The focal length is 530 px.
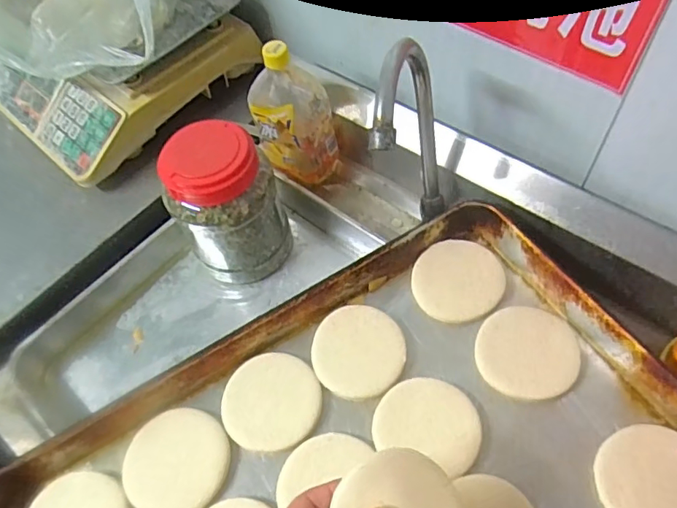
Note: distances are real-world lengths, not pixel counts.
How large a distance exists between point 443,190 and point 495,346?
24.4cm

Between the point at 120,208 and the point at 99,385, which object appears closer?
the point at 99,385

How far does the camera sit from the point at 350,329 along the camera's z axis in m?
0.583

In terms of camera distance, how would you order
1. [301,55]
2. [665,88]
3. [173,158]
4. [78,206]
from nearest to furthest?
[665,88]
[173,158]
[78,206]
[301,55]

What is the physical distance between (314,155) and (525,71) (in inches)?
11.77

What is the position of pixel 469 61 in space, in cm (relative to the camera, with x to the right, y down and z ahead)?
(15.6, -22.9, 63.2)

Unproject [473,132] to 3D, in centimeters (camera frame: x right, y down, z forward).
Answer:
(18.0, -16.2, 70.7)

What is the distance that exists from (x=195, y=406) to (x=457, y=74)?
498 millimetres

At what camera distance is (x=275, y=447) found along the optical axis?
51.8cm

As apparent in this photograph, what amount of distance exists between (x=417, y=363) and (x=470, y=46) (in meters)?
0.369

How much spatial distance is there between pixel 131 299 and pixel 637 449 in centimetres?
60.3

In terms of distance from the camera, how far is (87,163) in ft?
2.550

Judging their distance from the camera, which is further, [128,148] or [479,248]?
[128,148]

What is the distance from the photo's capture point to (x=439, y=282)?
0.606 meters

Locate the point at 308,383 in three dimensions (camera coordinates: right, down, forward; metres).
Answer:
(-0.031, 0.135, 0.553)

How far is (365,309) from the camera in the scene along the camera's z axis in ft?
1.944

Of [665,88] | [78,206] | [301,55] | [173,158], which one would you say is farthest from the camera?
[301,55]

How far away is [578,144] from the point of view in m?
0.611

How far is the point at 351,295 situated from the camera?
0.609m

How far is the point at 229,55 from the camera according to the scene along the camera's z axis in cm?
87.5

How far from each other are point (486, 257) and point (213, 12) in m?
0.594

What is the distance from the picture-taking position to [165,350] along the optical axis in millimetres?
649

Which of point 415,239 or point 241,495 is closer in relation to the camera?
point 241,495
